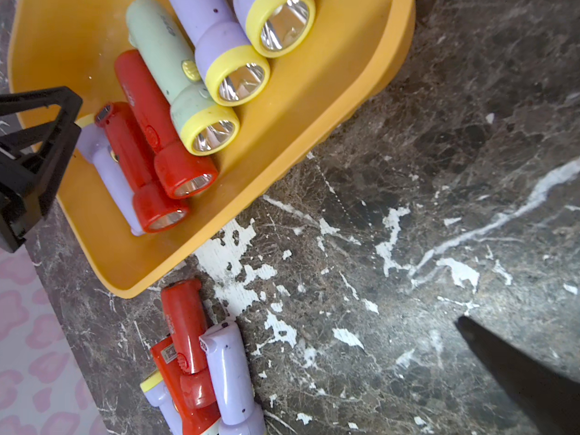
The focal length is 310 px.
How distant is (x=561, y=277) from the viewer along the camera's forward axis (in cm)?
16.4

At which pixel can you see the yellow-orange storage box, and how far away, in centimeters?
[398,30], 10.8 centimeters

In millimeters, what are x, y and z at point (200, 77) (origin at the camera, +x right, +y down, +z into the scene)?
(-63, -95, 228)

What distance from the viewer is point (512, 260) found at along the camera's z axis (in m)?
0.176

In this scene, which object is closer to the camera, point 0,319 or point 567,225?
point 567,225

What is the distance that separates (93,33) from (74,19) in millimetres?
19

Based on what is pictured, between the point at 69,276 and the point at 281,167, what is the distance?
1.796 feet

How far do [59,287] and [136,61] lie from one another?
0.472 metres

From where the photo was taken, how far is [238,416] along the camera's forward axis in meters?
0.285

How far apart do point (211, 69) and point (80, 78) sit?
0.205m

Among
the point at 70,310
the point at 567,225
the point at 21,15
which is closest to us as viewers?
the point at 567,225

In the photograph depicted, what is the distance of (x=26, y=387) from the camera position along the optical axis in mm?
581

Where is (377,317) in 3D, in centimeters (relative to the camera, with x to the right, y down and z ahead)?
(6.3, 6.6, 21.8)

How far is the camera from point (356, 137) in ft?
0.726

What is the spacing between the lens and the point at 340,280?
231mm

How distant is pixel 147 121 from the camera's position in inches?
9.97

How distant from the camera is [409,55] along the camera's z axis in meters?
0.194

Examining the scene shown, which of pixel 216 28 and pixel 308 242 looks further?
pixel 308 242
